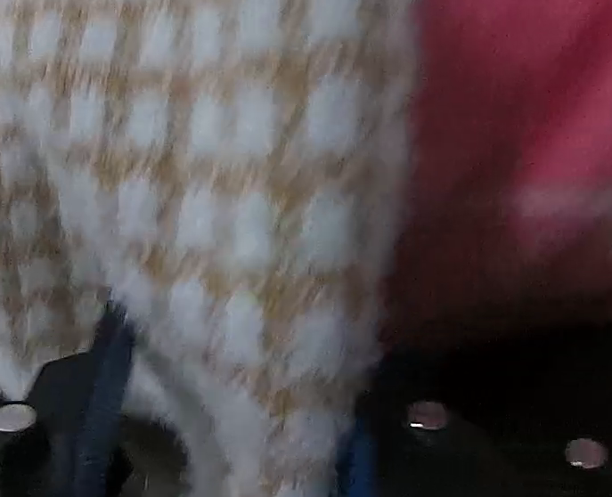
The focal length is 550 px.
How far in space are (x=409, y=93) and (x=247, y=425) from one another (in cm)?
6.2

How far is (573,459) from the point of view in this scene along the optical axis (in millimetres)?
74

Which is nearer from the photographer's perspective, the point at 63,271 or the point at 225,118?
the point at 225,118

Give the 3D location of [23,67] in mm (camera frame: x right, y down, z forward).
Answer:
(-59, -38, 101)

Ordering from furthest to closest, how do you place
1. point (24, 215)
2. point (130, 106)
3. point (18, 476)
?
point (24, 215), point (130, 106), point (18, 476)

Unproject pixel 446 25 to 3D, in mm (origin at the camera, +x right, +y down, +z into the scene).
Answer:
(25, -37, 86)

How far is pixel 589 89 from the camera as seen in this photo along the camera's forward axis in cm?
8.6

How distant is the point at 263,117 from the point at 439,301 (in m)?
0.055

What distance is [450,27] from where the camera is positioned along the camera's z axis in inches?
3.38

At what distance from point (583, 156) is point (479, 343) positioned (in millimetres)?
50

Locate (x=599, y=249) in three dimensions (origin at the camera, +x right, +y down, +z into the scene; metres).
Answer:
(0.061, 0.002, 0.103)

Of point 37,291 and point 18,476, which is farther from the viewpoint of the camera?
point 37,291

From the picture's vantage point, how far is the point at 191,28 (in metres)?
0.087

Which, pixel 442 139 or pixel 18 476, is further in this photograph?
pixel 442 139

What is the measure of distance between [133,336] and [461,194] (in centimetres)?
6.9

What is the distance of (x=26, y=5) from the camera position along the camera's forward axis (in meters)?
0.101

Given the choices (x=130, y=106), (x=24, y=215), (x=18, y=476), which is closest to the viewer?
(x=18, y=476)

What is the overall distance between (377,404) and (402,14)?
0.064 m

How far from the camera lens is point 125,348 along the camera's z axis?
0.102 metres

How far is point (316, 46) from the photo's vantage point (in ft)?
0.262

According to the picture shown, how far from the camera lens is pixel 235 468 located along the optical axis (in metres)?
0.096

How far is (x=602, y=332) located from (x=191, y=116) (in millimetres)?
106

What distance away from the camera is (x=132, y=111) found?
0.093 metres
